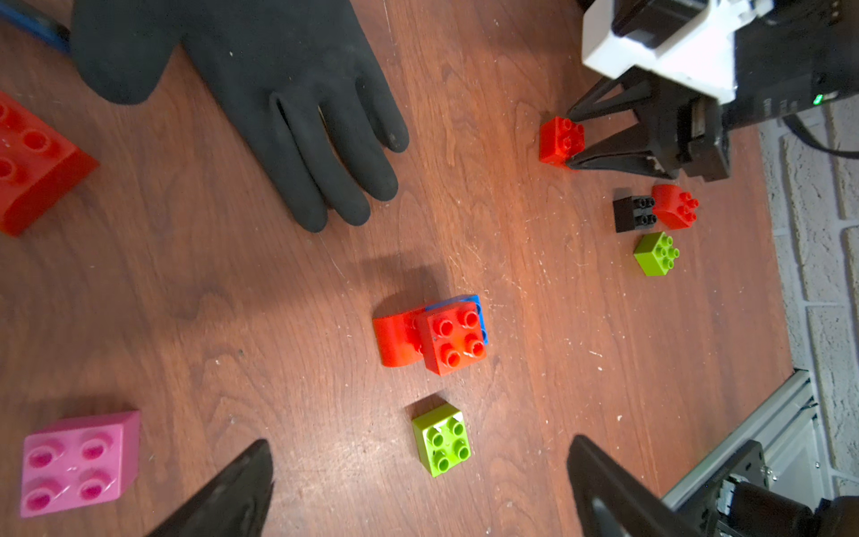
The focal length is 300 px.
(1) With columns numbered from the right edge, is the column shift that would bring the pink brick near (x=82, y=453) to the centre positive or negative?
Solution: negative
(2) After turning the picture upside down, would the lime green brick near (x=440, y=428) end up nearer the bottom edge than the black glove?
Solution: no
(3) From the camera's view, which side of the gripper, right or left, is the same side the black glove is on?
Solution: left
(4) If someone blew on the black glove from the side facing the middle of the photo, which way would it drift in the image, left or right?
Solution: left
(5) Calling sorted(objects, key=lambda o: o.y) on pixel coordinates with y pointing down, which is last, the pink brick near (x=82, y=453) or the black glove?
Solution: the pink brick
